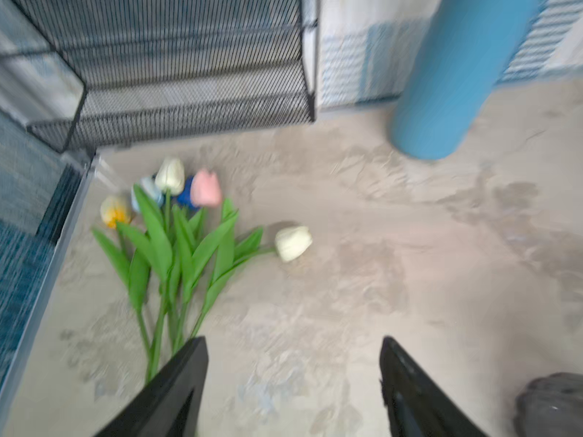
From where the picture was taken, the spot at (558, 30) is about 0.39 meters away.
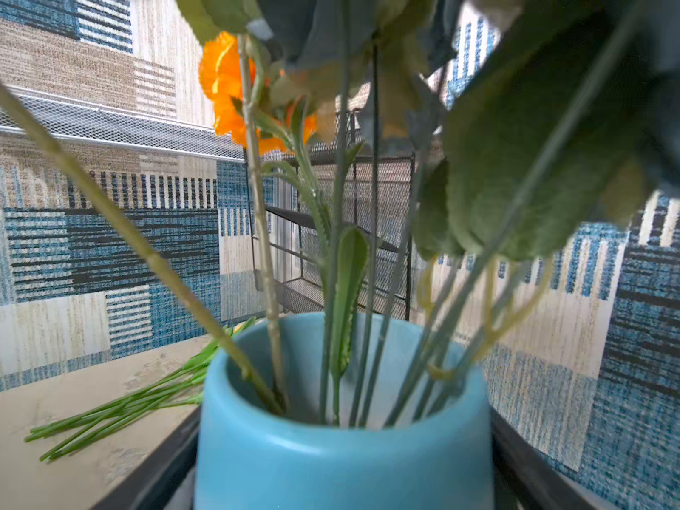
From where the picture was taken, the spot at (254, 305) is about 0.75 meters away.
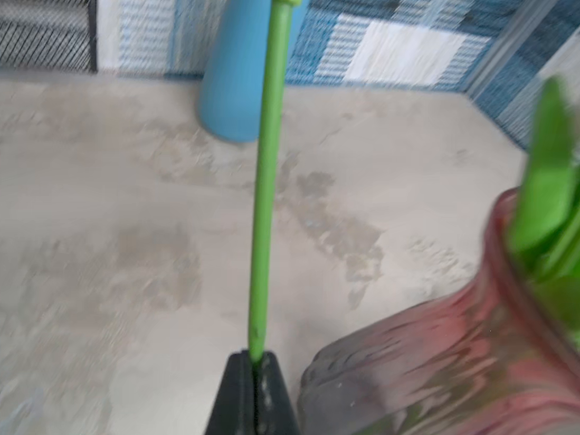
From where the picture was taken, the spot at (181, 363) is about 0.28 meters away.
